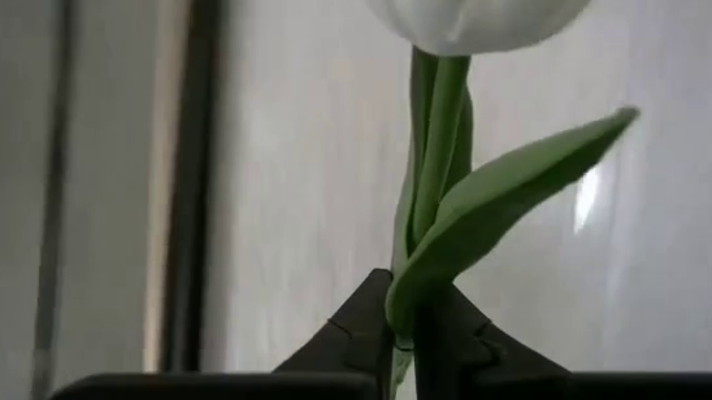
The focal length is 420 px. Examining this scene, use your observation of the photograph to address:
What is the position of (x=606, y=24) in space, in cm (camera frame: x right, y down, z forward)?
(12.3, -8.6, 20.7)

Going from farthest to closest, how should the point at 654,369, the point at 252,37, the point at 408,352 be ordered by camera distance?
1. the point at 252,37
2. the point at 654,369
3. the point at 408,352

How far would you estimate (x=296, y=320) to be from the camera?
24.4 centimetres

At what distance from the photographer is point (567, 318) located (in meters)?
0.208

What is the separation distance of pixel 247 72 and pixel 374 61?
3.07 inches

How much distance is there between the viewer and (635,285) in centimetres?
20.2

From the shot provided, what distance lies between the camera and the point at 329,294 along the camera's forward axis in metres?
0.240

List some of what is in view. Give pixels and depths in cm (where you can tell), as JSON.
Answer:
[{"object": "white tulip", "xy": [478, 7]}, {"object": "leaf", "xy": [509, 182], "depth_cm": 8.4}]

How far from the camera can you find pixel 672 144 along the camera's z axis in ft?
0.652

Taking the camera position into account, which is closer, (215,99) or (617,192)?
(617,192)

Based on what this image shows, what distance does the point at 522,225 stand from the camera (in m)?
0.215

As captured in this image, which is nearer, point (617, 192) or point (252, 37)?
point (617, 192)

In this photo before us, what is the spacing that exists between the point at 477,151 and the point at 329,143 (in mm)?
82

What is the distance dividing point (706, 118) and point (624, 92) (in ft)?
0.122

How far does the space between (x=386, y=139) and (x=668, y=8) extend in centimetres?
14.8

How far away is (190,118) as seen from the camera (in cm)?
25.2

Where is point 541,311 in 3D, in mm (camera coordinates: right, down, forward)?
(95, 57, 212)

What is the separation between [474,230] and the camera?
0.286 ft
